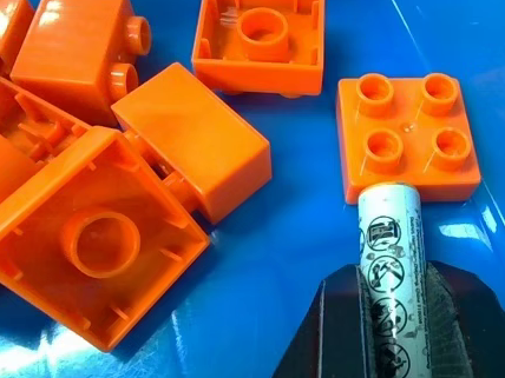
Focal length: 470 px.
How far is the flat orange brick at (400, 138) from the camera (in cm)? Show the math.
True size ≈ 3.3 cm
Edges: (339, 140), (473, 136)
Apparent size = sqrt((473 - 339)^2 + (140 - 136)^2) = 134 px
Distance = focal length * true size / apparent size = 470 * 3.3 / 134 = 11.6 cm
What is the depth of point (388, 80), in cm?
11.6
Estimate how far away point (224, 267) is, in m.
0.108
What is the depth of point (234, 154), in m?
0.104
